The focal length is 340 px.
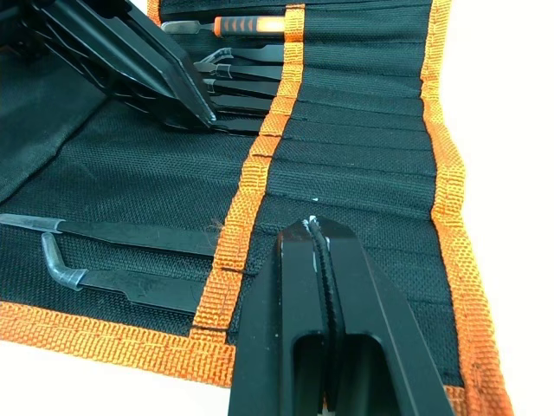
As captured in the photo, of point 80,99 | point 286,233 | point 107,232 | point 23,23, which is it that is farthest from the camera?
point 80,99

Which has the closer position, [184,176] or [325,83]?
[184,176]

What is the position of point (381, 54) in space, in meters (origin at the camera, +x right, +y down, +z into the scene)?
(0.051, -0.075, 0.171)

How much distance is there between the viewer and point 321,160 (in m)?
0.129

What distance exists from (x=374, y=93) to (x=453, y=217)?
7.9cm

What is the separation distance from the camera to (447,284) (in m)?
0.097

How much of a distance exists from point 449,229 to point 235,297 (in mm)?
71

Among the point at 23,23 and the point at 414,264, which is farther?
the point at 23,23

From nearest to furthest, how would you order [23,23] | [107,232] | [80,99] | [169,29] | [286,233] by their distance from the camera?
1. [286,233]
2. [107,232]
3. [23,23]
4. [80,99]
5. [169,29]

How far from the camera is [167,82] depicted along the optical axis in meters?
0.136

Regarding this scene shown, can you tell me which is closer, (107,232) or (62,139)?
(107,232)

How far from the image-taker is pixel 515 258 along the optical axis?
10.1cm

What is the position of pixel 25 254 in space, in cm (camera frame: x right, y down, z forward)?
(-8.1, 1.6, 10.8)

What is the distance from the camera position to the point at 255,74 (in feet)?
0.578

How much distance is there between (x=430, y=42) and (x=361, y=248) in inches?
5.40

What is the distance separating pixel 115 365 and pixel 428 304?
0.278ft

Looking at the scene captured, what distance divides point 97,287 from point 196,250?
3.1 cm

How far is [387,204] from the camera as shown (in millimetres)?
117

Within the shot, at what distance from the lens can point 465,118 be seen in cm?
14.7

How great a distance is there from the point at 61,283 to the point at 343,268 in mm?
85

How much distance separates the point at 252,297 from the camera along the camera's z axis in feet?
0.221

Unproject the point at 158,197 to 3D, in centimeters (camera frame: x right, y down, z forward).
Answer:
(-4.4, -0.2, 12.5)

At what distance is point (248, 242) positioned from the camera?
0.354 ft
